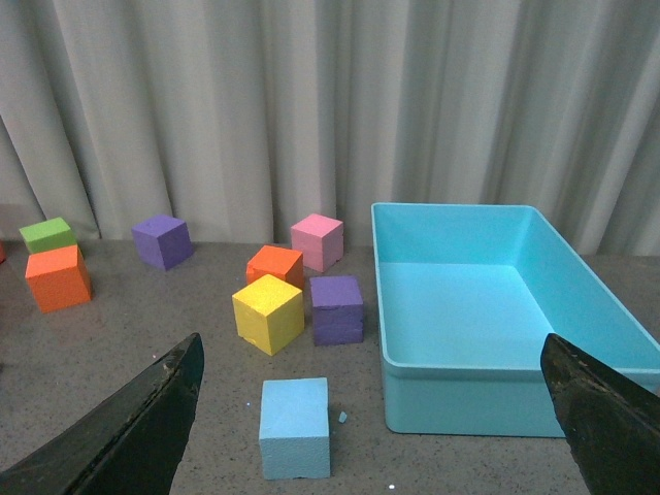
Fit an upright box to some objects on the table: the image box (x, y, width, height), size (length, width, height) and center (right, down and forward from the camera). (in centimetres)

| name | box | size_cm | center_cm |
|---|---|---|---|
| light blue cube | [259, 377, 71, 103] | [5.9, 5.7, 5.6] | [-3.0, 16.2, 36.0] |

